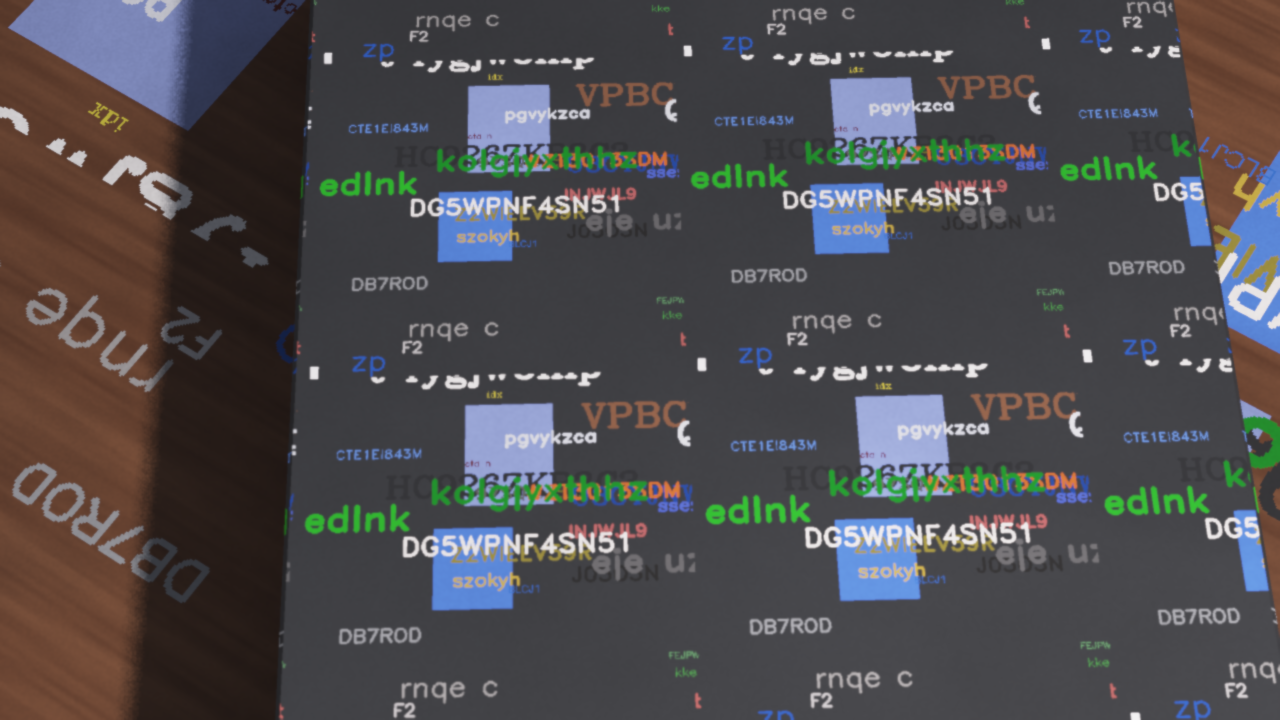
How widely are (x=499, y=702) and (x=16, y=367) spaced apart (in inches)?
6.02

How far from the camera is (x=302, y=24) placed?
0.531m

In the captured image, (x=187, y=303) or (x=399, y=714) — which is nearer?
(x=399, y=714)

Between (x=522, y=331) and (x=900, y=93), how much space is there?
84 millimetres

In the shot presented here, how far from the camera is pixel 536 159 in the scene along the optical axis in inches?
17.29

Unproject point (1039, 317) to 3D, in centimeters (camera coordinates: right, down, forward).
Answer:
(6.9, -0.7, 42.3)

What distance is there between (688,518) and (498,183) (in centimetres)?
7.4

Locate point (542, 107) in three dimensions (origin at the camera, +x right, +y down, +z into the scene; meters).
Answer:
(-0.018, -0.046, 0.445)

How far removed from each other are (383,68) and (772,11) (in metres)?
0.073

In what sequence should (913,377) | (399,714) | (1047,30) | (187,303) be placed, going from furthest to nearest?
(187,303), (1047,30), (913,377), (399,714)

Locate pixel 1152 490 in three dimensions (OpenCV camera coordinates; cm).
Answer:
(8.5, 2.2, 40.7)

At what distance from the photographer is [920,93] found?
447 millimetres

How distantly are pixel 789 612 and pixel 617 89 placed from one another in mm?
107

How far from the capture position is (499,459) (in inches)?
16.13

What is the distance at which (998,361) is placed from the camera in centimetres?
41.9

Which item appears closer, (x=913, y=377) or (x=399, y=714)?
(x=399, y=714)

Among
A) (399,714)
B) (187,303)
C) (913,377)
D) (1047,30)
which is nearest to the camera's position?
(399,714)

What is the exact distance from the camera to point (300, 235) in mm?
432

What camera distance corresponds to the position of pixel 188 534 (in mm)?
472

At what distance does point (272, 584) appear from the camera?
0.467 metres

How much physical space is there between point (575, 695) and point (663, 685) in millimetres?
14

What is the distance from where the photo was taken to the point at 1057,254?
0.430 metres
